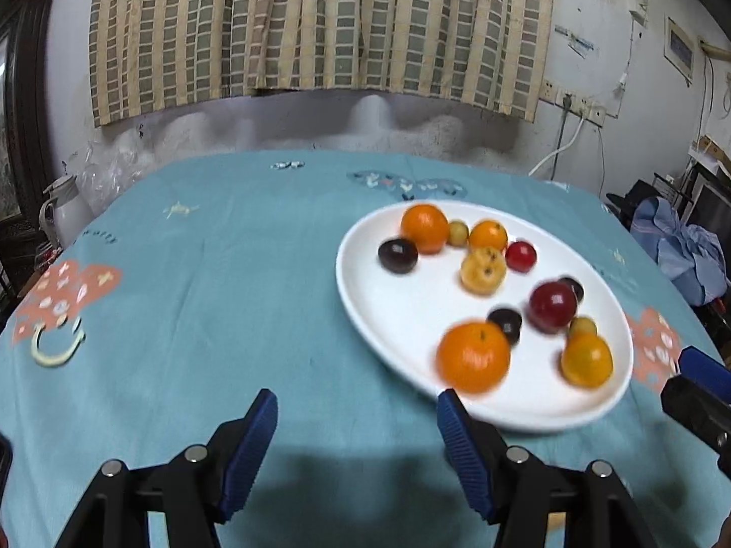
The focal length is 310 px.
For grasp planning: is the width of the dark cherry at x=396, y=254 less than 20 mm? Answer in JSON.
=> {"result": false}
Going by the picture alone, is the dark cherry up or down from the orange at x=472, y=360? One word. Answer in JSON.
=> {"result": "up"}
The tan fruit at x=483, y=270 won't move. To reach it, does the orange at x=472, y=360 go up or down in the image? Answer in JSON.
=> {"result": "up"}
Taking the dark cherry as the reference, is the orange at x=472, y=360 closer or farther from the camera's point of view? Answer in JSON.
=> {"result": "closer"}
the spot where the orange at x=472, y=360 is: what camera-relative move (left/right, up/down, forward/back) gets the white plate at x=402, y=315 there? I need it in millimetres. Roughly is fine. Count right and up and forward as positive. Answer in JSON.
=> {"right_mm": 29, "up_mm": -24, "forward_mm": -64}
